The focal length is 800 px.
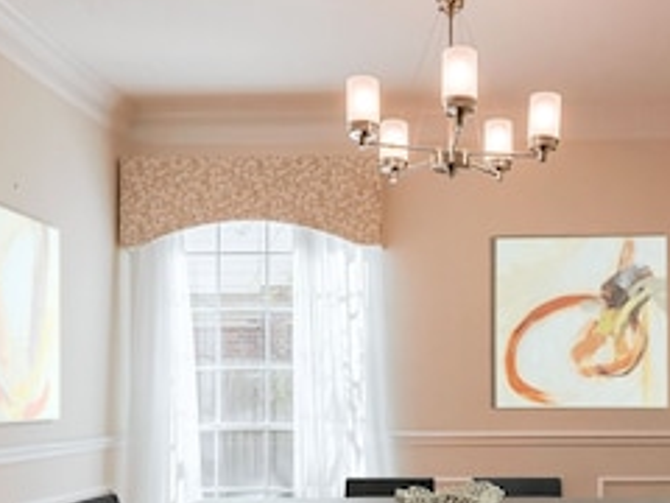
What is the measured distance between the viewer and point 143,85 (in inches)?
190

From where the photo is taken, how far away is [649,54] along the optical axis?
13.0ft

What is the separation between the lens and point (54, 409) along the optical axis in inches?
162

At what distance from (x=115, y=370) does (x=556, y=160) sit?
2.86 m

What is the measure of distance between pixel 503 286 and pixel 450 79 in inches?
91.3

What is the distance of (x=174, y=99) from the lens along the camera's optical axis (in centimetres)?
503

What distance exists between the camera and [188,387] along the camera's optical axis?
4.94 meters

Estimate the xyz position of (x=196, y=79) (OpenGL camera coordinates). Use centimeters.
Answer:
(-70, 88, -468)

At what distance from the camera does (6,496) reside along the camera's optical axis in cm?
369

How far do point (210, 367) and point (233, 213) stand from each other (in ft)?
3.08

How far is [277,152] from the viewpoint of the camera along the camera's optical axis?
5.00 meters

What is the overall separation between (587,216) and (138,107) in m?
2.73

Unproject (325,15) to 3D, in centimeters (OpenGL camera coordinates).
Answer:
(-1, 100, -377)

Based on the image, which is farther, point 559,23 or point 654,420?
point 654,420

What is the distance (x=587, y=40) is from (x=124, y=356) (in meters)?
3.11

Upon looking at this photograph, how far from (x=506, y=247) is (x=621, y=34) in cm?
139

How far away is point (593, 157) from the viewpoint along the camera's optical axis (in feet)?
15.5

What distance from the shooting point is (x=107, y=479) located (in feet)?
15.3

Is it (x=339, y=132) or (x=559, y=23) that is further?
(x=339, y=132)

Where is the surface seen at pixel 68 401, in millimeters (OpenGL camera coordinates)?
(-1344, -797, -4296)
